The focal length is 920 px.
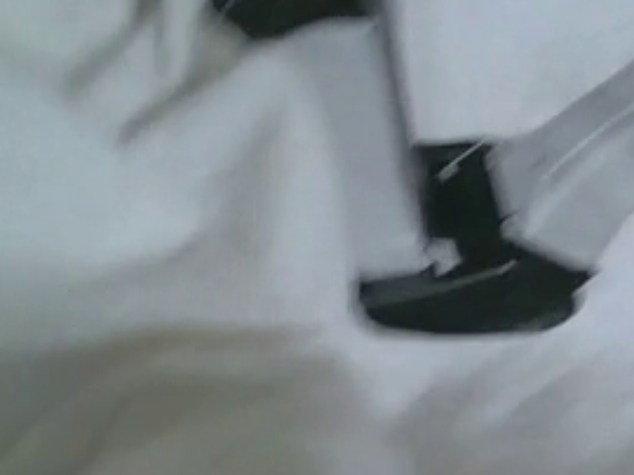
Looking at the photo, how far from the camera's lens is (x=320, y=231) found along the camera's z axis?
0.818 feet

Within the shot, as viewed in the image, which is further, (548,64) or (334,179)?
(548,64)

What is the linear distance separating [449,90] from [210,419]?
0.440 ft

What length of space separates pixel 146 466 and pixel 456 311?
0.099 metres

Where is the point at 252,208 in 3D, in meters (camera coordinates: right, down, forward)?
(-0.016, -0.007, 0.246)

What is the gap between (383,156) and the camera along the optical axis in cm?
26.8

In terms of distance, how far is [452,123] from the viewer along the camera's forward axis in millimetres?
282

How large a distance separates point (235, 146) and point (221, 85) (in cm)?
1.7

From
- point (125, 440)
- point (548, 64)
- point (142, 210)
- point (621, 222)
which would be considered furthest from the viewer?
point (548, 64)

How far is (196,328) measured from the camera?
22.6cm

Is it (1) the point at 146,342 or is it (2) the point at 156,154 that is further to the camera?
(2) the point at 156,154

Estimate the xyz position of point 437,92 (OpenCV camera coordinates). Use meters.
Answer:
(0.038, -0.044, 0.286)

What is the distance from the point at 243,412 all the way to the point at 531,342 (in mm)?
91

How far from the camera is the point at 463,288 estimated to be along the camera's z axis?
0.843 feet

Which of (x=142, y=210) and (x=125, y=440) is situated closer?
(x=125, y=440)

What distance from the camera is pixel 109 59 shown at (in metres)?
0.258

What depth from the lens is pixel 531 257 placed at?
268 mm

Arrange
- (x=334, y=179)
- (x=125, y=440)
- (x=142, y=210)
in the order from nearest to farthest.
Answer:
(x=125, y=440), (x=142, y=210), (x=334, y=179)

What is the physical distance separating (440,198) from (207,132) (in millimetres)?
68

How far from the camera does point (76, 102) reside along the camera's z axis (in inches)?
9.67

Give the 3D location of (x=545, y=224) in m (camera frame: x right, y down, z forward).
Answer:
(0.069, -0.004, 0.274)

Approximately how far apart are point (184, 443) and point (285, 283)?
5.5 centimetres

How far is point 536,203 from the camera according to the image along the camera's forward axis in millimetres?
277
